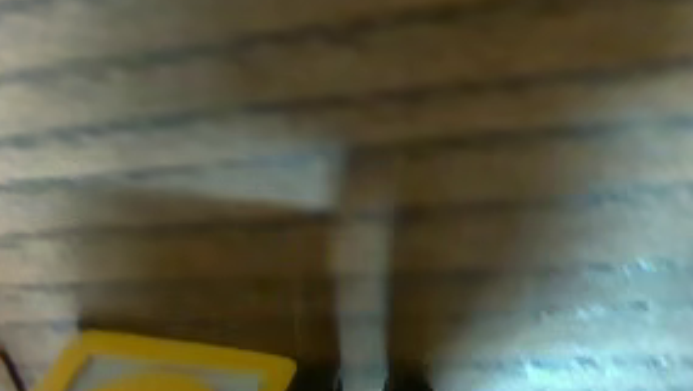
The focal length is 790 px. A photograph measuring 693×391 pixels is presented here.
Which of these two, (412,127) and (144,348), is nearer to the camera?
(412,127)

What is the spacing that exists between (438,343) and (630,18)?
0.045 metres

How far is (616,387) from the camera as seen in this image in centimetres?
9.4

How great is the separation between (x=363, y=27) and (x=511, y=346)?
0.042 meters

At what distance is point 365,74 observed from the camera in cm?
7.7

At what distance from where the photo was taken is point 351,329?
0.316 ft

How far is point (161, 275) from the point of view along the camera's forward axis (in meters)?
0.097

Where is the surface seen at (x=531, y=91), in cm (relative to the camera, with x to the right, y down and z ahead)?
(1.8, -1.0, 7.5)

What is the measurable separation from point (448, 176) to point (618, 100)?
1.9 cm

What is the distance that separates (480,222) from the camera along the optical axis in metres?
0.084

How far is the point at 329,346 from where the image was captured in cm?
9.9

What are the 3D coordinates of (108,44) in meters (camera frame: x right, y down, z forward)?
(-0.024, -0.016, 0.081)

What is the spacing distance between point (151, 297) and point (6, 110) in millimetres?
28

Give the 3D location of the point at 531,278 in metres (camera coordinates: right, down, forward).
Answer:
(0.020, 0.009, 0.087)

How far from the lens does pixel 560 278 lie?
8.6cm

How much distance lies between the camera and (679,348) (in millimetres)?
89

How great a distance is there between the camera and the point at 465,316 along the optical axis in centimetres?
9.2

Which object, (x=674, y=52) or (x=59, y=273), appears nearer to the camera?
(x=674, y=52)

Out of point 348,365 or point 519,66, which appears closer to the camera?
point 519,66
